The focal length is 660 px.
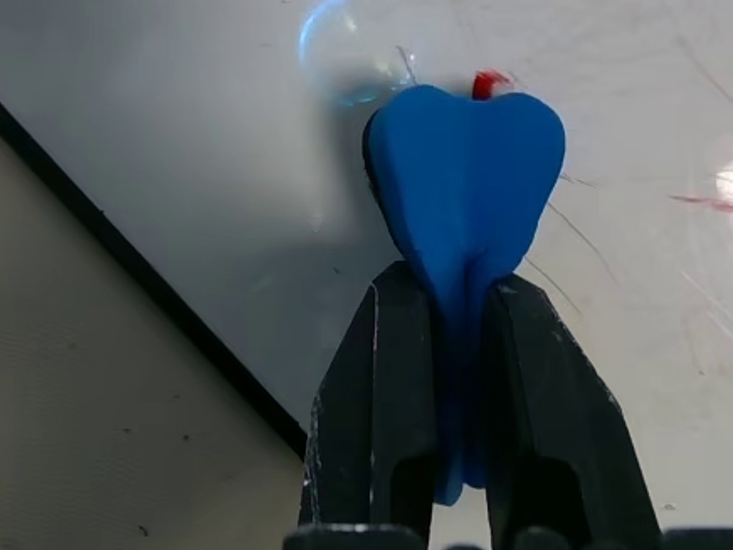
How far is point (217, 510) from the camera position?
0.120 metres

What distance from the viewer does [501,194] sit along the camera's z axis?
104mm

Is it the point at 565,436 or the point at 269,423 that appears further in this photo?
the point at 269,423

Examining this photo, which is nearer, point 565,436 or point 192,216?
point 565,436

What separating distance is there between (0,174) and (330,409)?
83 millimetres

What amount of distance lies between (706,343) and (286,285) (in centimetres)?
7.8

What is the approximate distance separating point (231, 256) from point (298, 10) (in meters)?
0.047

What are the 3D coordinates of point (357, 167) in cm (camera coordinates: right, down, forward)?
(-0.2, -2.0, 12.0)

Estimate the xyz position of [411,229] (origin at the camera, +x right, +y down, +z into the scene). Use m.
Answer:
(0.007, -0.007, 0.103)

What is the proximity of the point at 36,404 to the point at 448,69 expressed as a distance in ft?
0.299

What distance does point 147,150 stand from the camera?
126 millimetres

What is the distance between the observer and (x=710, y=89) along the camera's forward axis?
4.27 inches

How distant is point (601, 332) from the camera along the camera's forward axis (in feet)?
0.394

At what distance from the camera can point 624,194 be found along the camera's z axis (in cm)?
11.4

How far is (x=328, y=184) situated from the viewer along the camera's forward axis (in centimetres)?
12.2

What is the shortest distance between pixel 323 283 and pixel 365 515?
6.0cm

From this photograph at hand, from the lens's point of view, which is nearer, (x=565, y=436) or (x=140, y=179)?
(x=565, y=436)

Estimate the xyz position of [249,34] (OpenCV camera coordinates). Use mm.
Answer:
(-21, -43, 118)

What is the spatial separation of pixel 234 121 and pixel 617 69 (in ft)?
0.226

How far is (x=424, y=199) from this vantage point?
0.338ft

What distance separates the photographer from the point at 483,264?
0.340 feet
